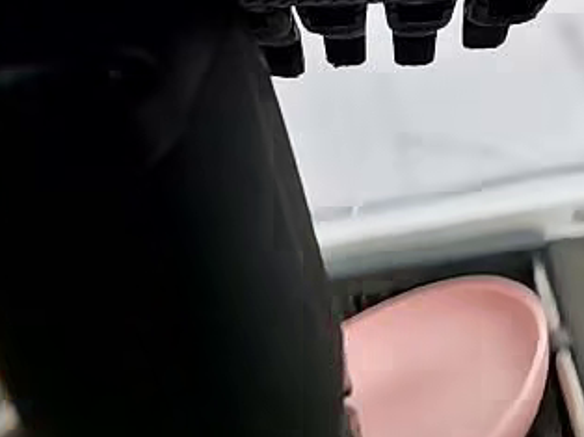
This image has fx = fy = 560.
The range from the camera to the surface at (192, 186) is 6 cm.
Along the depth axis, the surface at (419, 216) lies beyond the plate near (449, 393) by 25 cm.
Seen from the camera, of the surface at (318, 376) and the surface at (571, 305) the further one is the surface at (571, 305).
From the look of it, the surface at (460, 134) is 48 cm from the camera.
